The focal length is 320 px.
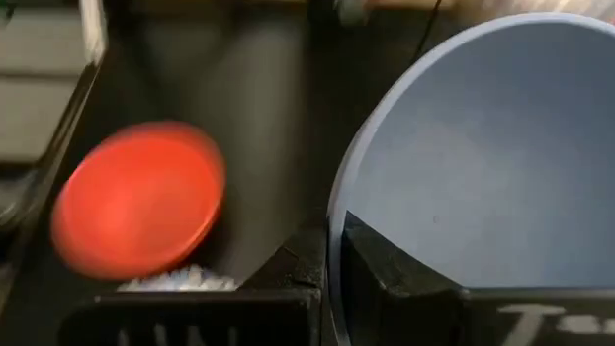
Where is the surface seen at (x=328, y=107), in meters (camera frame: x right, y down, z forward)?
(0.033, -0.101, 0.494)

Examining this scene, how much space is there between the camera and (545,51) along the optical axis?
4.50 inches

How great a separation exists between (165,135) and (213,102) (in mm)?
125

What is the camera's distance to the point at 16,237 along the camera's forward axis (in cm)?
36.8

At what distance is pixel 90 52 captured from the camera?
0.526 m

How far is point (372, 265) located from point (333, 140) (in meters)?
0.404

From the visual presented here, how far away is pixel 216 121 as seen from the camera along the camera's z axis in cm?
48.1

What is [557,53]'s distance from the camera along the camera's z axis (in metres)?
0.115

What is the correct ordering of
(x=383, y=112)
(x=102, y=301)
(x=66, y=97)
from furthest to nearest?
(x=66, y=97) > (x=383, y=112) > (x=102, y=301)

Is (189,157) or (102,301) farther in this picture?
(189,157)

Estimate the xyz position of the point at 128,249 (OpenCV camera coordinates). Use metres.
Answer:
(-0.209, 0.089, 0.370)

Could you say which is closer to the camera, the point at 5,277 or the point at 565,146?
the point at 565,146

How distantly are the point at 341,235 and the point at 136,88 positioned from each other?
0.530 meters

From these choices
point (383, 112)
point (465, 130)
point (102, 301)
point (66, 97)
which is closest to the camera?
point (102, 301)

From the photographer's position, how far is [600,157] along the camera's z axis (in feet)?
0.447

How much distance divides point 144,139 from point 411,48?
17.75 inches

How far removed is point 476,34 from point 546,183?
83 millimetres

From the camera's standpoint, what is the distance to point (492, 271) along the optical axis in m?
0.144

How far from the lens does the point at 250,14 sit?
0.595 meters

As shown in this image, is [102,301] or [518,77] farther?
[518,77]

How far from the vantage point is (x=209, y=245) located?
15.39 inches

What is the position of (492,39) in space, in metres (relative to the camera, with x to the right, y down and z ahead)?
(0.061, -0.044, 0.105)

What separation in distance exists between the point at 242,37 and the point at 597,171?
54.6cm
